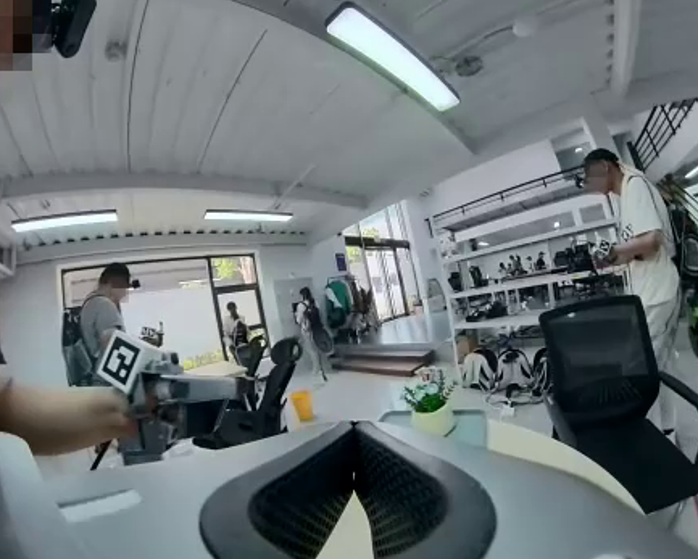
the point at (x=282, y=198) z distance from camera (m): 3.1
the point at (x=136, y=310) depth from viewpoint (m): 3.3
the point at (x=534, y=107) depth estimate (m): 2.0
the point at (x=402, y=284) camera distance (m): 6.2
